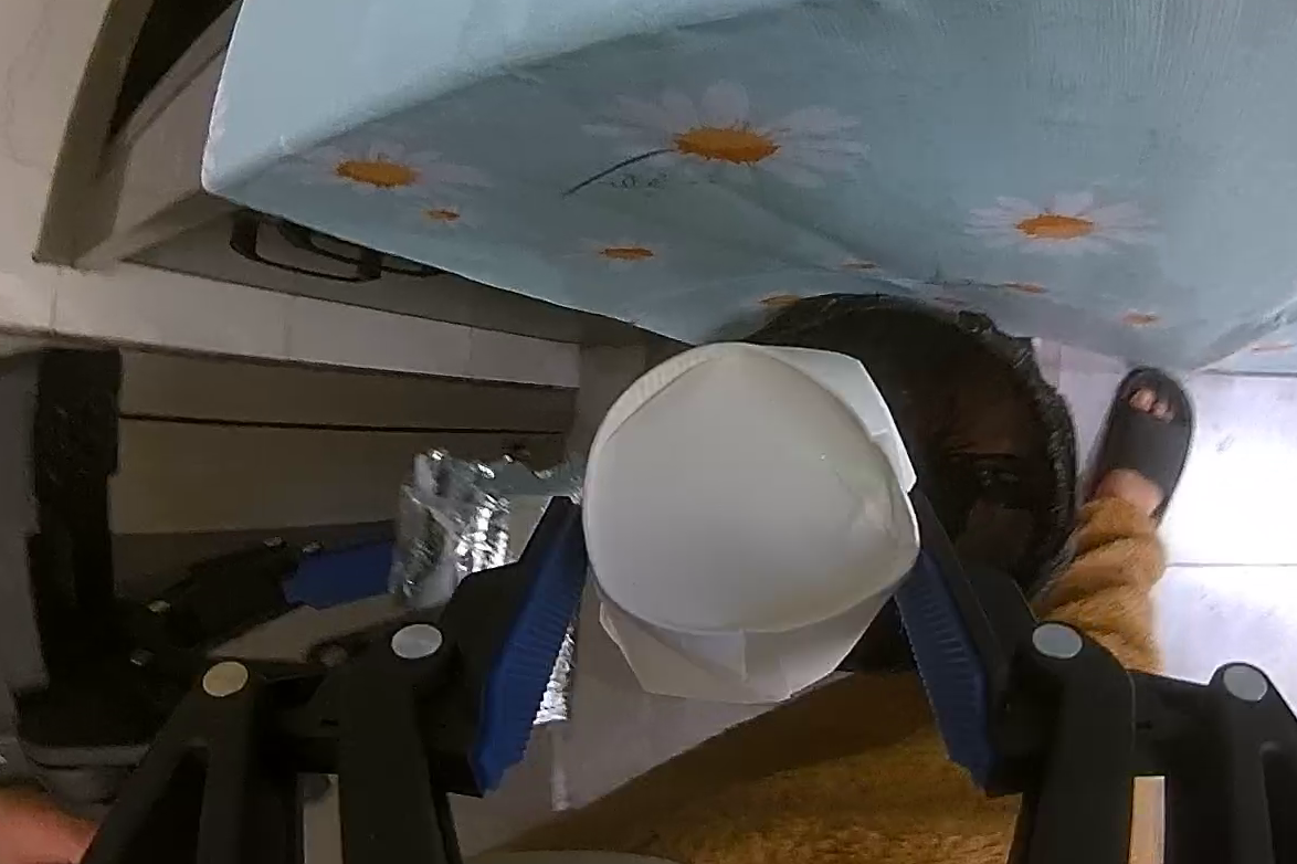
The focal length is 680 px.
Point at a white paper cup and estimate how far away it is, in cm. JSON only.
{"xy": [748, 477], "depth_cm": 10.6}
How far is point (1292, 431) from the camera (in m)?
0.67
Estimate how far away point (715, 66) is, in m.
0.11
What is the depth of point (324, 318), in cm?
71.9
